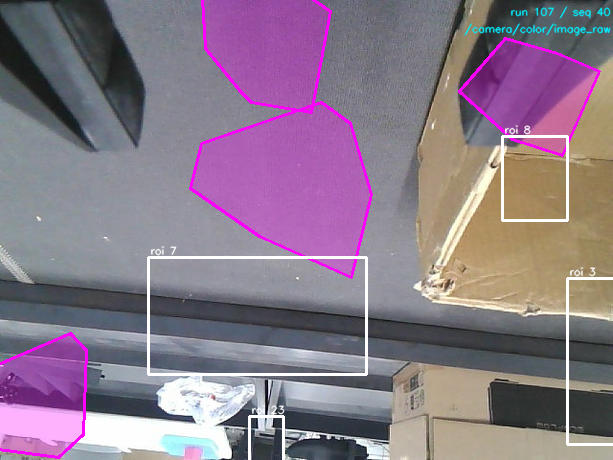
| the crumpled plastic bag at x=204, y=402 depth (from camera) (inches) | 62.1 |
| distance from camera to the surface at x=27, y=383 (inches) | 70.5 |
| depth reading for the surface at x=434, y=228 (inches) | 15.4 |
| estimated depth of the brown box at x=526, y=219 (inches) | 18.3 |
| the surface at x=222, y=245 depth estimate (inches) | 28.7 |
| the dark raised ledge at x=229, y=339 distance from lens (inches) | 32.8 |
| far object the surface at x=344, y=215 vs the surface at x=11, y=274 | surface at x=11, y=274 |
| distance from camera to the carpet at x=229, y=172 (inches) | 23.1 |
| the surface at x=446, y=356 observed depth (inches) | 33.1 |
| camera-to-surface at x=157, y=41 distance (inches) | 17.6 |
